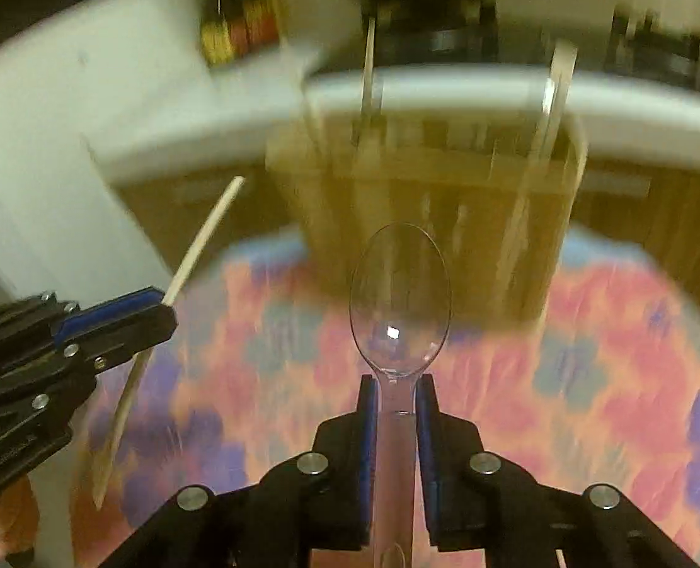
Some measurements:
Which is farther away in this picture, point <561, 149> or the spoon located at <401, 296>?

Point <561, 149>

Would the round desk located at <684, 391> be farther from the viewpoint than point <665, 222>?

Nope

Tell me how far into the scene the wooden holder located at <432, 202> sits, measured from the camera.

20.4 cm

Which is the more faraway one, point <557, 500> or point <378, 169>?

Point <378, 169>

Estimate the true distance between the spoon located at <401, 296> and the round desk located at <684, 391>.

24.8 cm

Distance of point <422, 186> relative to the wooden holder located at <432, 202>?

1.1 cm

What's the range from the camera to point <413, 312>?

12.5 cm

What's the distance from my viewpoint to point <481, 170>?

17.7 cm

